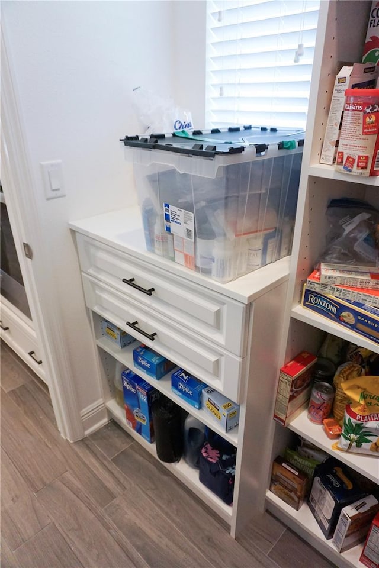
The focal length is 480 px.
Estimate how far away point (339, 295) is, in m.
1.222
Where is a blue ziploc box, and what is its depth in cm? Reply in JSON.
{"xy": [139, 404], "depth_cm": 179.4}
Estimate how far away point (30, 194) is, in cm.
146.7
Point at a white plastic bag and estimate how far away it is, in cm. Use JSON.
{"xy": [160, 113], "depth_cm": 164.2}
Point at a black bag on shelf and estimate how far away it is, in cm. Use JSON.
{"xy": [218, 467], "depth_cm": 155.4}
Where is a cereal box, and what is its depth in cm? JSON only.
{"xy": [294, 387], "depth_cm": 140.1}
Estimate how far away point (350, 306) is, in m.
1.194
